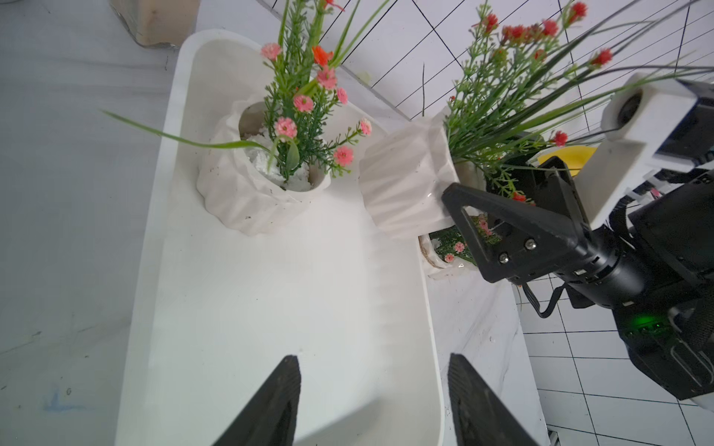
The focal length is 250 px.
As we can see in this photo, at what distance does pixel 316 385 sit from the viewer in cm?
23.8

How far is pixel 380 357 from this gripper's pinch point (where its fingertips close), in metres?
0.227

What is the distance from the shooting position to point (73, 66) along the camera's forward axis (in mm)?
178

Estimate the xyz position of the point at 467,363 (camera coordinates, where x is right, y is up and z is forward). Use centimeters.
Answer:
(3.4, -4.5, 8.6)

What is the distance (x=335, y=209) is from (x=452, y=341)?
0.307 meters

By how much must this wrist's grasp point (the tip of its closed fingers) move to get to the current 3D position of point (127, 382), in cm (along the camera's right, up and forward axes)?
(-10.5, -1.4, 1.3)

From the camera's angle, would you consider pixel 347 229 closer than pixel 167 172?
No

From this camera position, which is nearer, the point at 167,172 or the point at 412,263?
the point at 167,172

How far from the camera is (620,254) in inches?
7.96

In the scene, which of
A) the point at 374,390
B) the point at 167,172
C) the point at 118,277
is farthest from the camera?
the point at 374,390

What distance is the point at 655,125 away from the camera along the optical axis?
141mm

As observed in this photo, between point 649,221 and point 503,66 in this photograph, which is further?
point 649,221

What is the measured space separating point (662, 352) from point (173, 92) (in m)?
0.404

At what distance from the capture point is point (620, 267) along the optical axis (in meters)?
0.201

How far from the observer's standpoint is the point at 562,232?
154 millimetres

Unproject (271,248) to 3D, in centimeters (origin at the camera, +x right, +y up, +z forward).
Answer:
(-9.3, -2.3, 24.1)

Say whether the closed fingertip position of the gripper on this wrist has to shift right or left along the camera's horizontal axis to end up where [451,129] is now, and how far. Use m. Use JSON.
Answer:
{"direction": "right", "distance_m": 0.060}

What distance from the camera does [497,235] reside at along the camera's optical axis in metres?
0.201

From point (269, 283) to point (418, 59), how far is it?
0.446 meters

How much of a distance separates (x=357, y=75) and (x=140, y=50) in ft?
1.118

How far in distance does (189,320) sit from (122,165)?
0.381 feet

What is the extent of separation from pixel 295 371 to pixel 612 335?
34.01 inches

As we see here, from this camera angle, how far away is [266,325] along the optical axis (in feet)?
0.720

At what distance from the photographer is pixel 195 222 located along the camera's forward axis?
7.89 inches

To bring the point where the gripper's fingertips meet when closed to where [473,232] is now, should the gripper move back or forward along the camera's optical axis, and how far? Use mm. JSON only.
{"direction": "forward", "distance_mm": 87}

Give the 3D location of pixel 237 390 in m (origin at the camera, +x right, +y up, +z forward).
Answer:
(-0.100, -0.119, 0.191)

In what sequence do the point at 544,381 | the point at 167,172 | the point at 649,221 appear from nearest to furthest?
the point at 167,172 → the point at 649,221 → the point at 544,381
